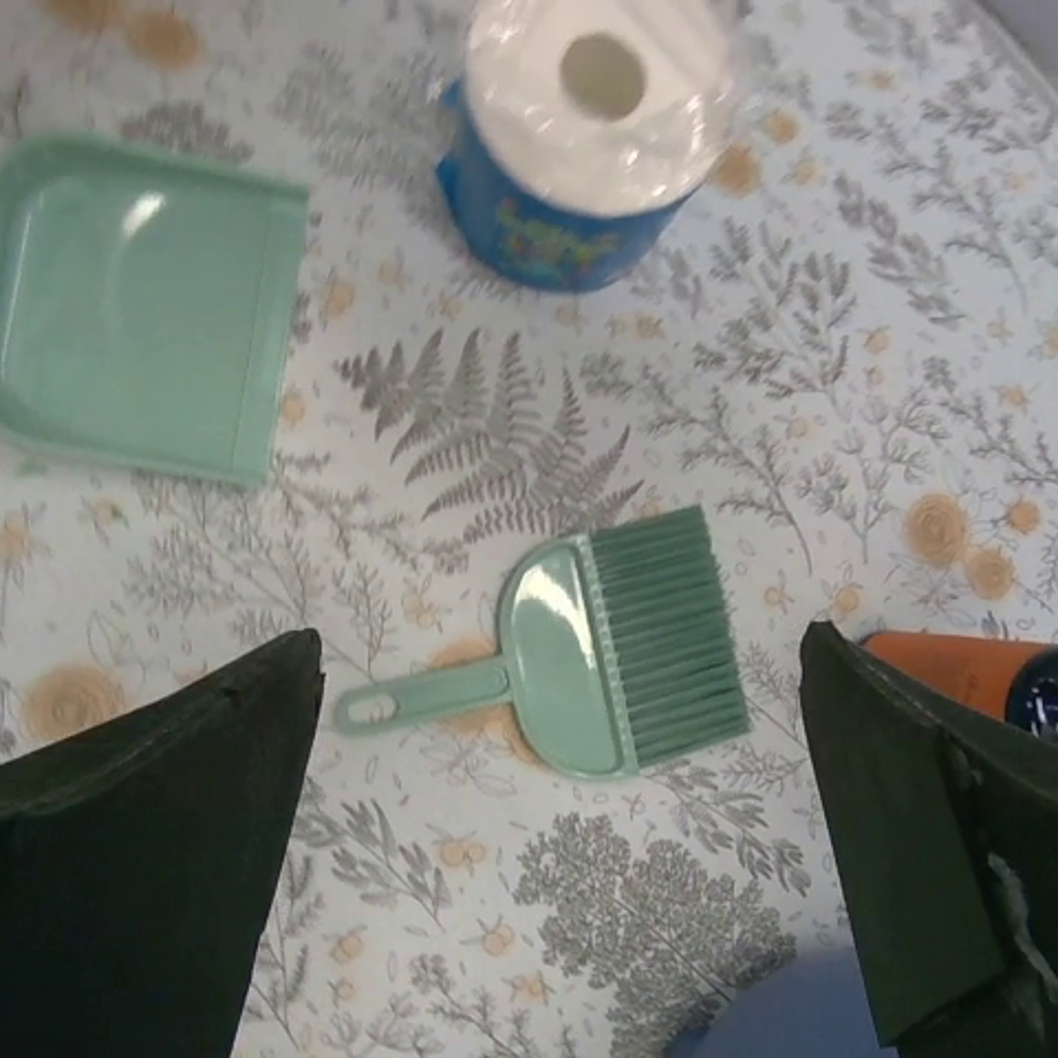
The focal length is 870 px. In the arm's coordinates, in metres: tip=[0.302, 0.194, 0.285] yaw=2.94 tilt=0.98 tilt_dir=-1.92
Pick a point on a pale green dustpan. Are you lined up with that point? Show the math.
Pale green dustpan: at (115, 285)
Going straight down, the gripper lands at: (452, 631)
Gap right in the image ≈ -0.154 m
Gap up in the image ≈ 0.156 m
Image right, in the arm's axes = (cos(yaw), sin(yaw)) = (cos(2.94), sin(2.94)) = (-0.980, 0.200)
Image up, in the arm's axes = (-sin(yaw), cos(yaw)) = (-0.200, -0.980)
Move = gap right * image right + gap up * image up = -0.154 * (-0.980, 0.200) + 0.156 * (-0.200, -0.980) = (0.120, -0.184) m
New position = tip + move = (0.302, 0.194) + (0.120, -0.184) = (0.422, 0.010) m
Distance to move = sqrt(0.120^2 + (-0.184)^2) = 0.220 m
Lined up (within 0.02 m)? 0.220 >= 0.02, so no
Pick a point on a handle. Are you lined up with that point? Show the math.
Handle: at (444, 693)
Going straight down, the gripper lands at: (452, 631)
Gap right in the image ≈ -0.003 m
Gap up in the image ≈ -0.028 m
Image right, in the arm's axes = (cos(yaw), sin(yaw)) = (cos(2.94), sin(2.94)) = (-0.980, 0.200)
Image up, in the arm's axes = (-sin(yaw), cos(yaw)) = (-0.200, -0.980)
Move = gap right * image right + gap up * image up = -0.003 * (-0.980, 0.200) + (-0.028) * (-0.200, -0.980) = (0.009, 0.027) m
New position = tip + move = (0.302, 0.194) + (0.009, 0.027) = (0.311, 0.221) m
Distance to move = sqrt(0.009^2 + 0.027^2) = 0.028 m
Lined up (within 0.02 m)? 0.028 >= 0.02, so no
